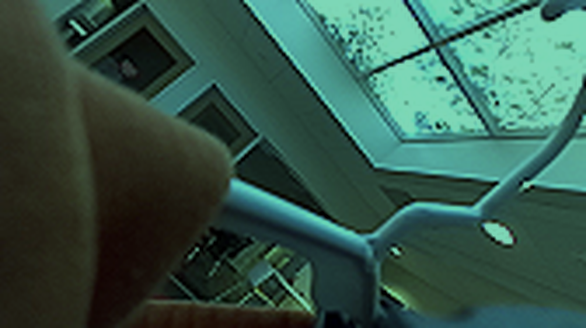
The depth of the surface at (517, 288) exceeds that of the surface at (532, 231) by 45cm.
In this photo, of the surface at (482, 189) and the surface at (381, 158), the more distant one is the surface at (381, 158).
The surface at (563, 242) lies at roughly 202cm from the camera.
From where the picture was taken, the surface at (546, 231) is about 208cm away.
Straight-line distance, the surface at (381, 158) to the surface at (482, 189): 120cm.
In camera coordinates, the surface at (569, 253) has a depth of 203cm.
